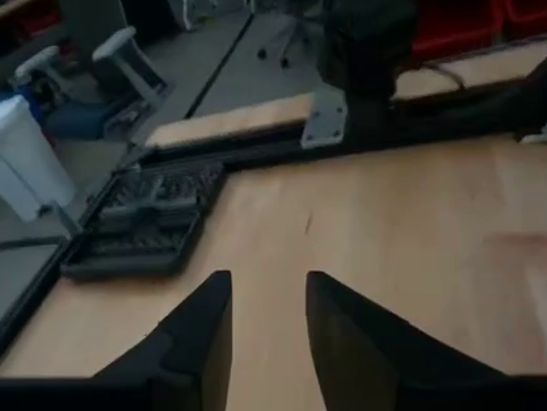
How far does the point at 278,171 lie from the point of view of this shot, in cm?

52.2 centimetres.

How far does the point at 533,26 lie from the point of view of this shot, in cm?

155.3 centimetres.

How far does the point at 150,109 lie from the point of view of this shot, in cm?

195.1 centimetres.

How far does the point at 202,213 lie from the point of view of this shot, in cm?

47.4 centimetres.

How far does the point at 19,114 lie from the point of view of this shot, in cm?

208.8 centimetres.

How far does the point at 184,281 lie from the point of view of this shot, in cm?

41.9 centimetres.

